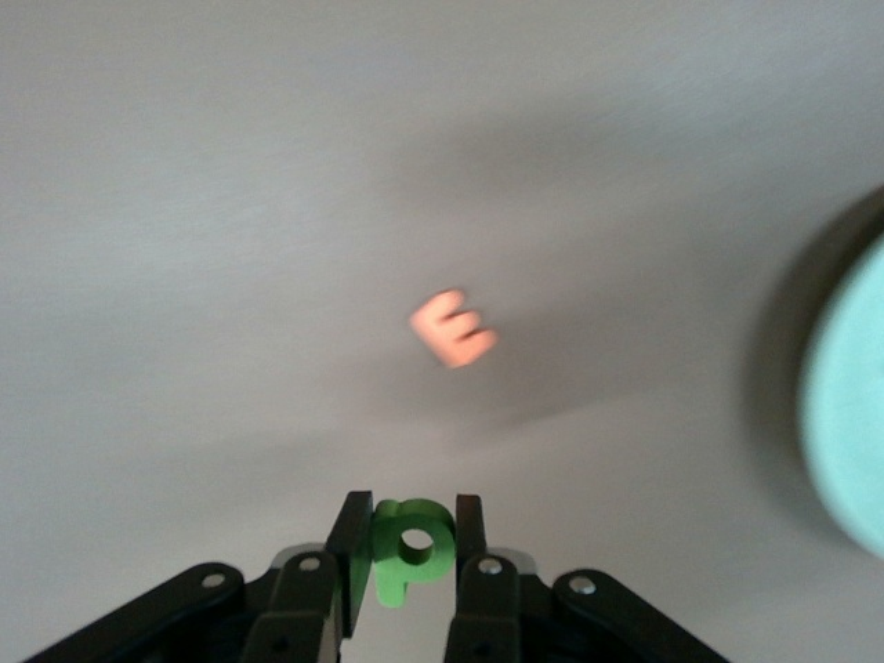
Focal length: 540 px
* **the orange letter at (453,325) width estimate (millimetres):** 28
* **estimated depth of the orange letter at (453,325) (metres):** 0.23
